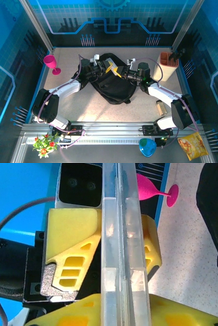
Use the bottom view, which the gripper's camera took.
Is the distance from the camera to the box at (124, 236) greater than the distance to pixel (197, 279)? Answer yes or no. No.
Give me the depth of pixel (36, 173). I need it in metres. 0.668 metres.
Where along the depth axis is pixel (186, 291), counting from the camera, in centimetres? 44.8 centimetres.
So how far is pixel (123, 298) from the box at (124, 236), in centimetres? 2.4 centimetres.
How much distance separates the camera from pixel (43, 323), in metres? 0.069 metres.
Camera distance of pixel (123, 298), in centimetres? 6.6 centimetres.
